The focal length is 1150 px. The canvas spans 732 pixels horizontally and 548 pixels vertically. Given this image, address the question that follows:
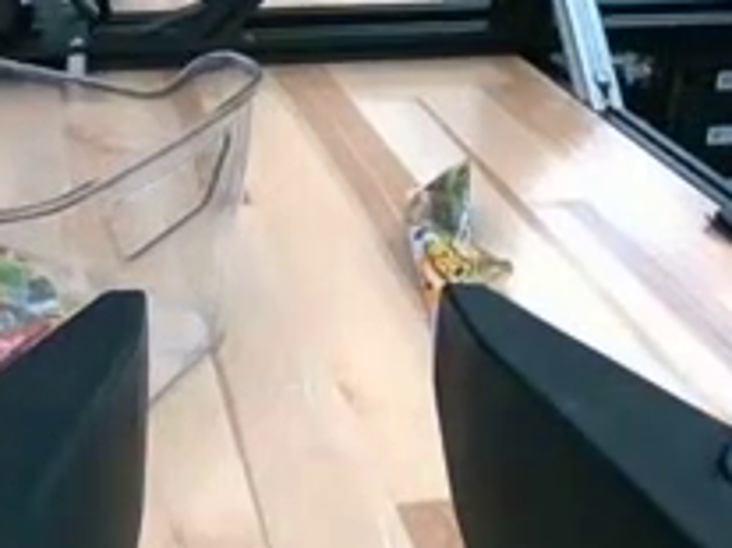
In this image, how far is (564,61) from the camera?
0.797 metres

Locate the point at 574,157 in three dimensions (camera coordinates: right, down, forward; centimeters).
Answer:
(11.3, -6.6, 65.5)

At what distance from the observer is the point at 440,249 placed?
1.692ft

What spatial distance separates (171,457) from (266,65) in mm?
432

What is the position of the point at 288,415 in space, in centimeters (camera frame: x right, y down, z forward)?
(-2.9, 4.9, 41.5)

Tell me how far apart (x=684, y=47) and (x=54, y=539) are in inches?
32.67

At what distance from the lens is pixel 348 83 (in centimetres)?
74.7

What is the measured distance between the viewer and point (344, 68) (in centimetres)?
76.9

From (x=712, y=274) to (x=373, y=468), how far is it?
0.218 m

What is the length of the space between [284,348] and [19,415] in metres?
0.377

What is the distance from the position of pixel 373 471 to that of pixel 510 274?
0.157m

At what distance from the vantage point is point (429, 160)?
0.636 meters

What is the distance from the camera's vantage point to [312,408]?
16.57 inches

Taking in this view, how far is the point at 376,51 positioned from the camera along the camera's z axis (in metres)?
0.792

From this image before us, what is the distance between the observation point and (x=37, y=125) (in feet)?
2.094

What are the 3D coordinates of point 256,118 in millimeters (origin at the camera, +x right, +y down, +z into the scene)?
(-66, -93, 675)

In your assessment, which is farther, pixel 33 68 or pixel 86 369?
pixel 33 68

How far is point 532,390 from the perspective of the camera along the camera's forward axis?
0.283ft

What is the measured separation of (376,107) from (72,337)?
0.625 metres
